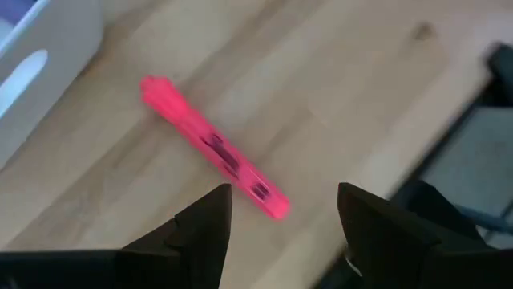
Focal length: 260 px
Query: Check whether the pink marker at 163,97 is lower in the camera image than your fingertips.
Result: No.
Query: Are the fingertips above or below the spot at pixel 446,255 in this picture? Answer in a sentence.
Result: The fingertips appear above the spot at pixel 446,255 in the picture.
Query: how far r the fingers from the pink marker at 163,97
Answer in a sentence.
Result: The gap from the gripper tips to the pink marker at 163,97 is around 3.5 inches.
